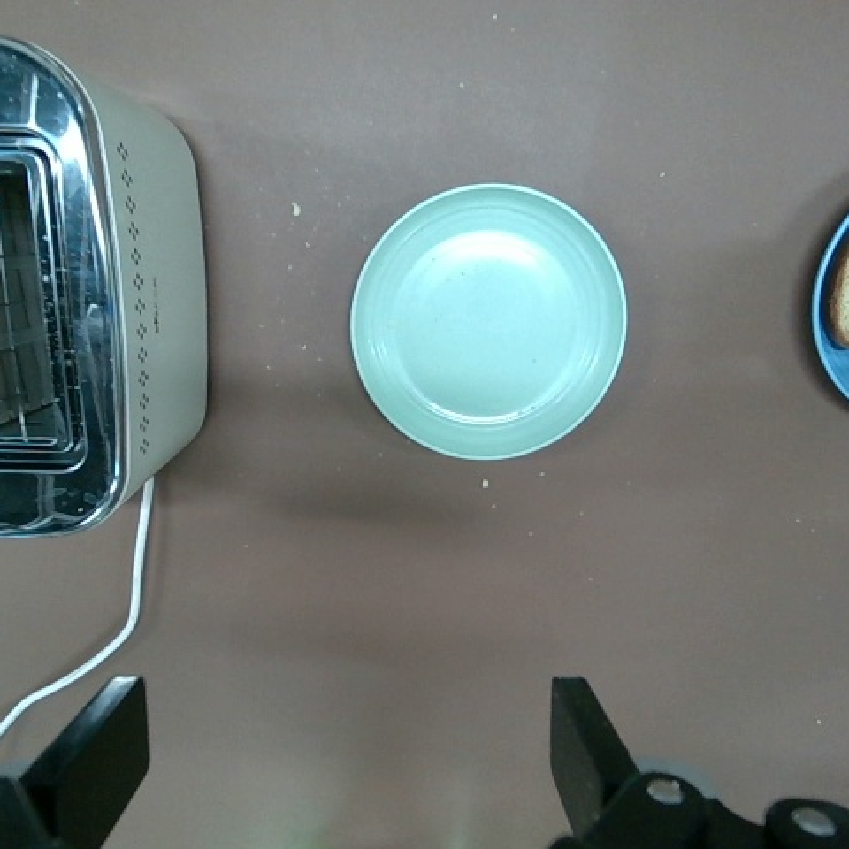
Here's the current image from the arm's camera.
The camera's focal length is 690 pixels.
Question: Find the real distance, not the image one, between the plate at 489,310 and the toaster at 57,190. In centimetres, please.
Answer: They're about 29.7 centimetres apart.

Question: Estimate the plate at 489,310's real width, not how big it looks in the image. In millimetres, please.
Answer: Somewhere near 198 millimetres.

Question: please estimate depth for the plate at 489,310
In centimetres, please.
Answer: The plate at 489,310 sits about 51.0 centimetres away.

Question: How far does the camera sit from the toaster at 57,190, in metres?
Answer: 0.323 metres from the camera.

